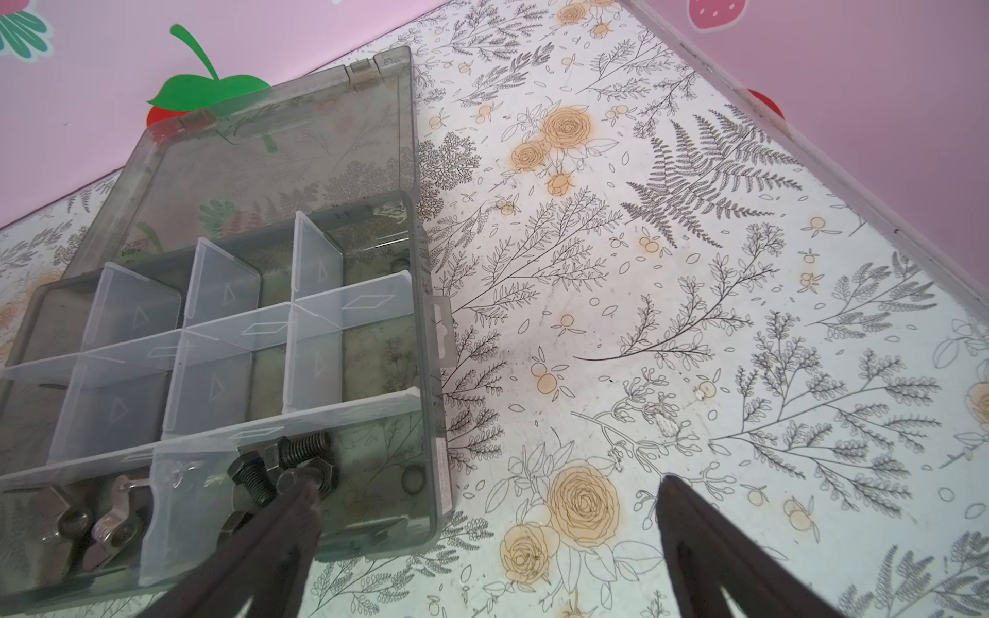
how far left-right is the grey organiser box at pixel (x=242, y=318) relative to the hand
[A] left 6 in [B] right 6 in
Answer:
[A]
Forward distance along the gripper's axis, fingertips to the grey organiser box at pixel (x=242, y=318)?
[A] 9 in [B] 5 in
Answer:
[B]
